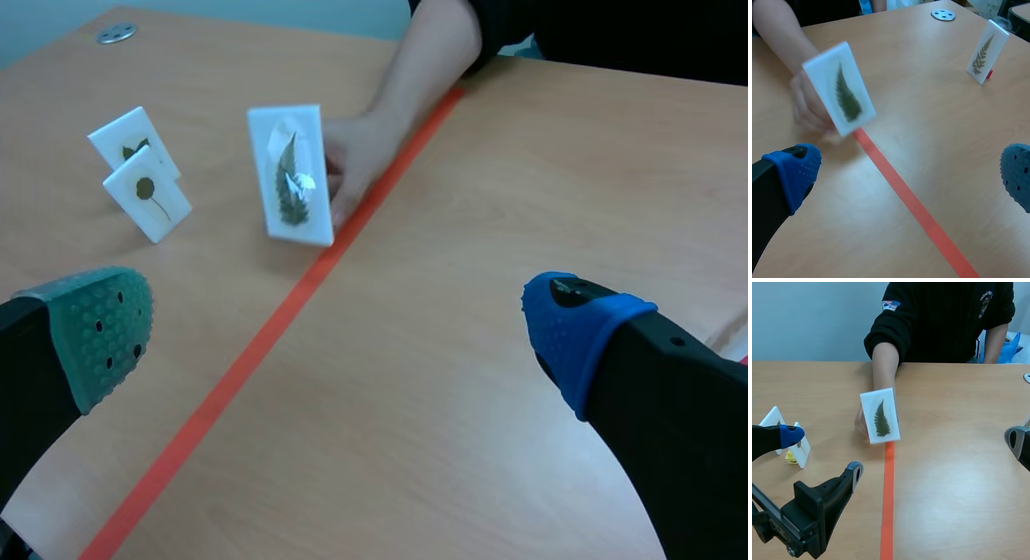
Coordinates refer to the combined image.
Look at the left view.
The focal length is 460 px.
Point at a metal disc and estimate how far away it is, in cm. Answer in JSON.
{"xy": [115, 32], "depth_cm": 86.2}
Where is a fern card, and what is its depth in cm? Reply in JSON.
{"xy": [288, 175], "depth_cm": 37.9}
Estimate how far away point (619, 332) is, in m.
0.082
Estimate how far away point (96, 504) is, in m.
0.322
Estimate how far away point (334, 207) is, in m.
0.425
